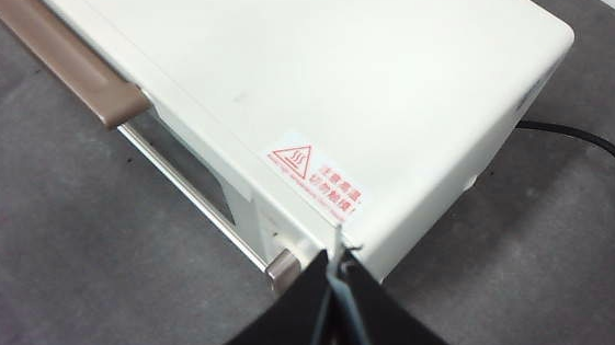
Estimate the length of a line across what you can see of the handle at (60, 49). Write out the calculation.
True span ≈ 2.3 cm
Edges: (45, 65), (75, 35)
Apparent span = sqrt((75 - 45)^2 + (65 - 35)^2) = 42 px
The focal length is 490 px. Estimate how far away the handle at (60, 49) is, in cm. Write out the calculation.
Distance = focal length * true span / apparent span = 490 * 2.3 / 42 = 26.8 cm
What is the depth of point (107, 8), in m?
0.269
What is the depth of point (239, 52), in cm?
26.3
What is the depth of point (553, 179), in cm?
47.1
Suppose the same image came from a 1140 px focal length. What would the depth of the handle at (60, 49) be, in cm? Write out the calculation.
Distance = focal length * true span / apparent span = 1140 * 2.3 / 42 = 62.4 cm
